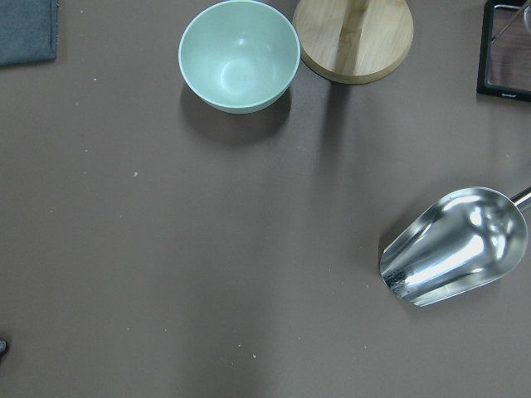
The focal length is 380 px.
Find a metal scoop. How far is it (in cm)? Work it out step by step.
Pixel: (467, 240)
Opposite edges: (443, 197), (476, 286)
Size in the image = √((476 - 443)² + (286 - 197)²) = 95 px
Real size ≈ 9.6 cm
Distance from the camera = focal length · real size / size in the image = 380 · 9.6 / 95 = 38.4 cm
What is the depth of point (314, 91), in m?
0.47
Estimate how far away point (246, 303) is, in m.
0.42
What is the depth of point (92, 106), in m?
0.48
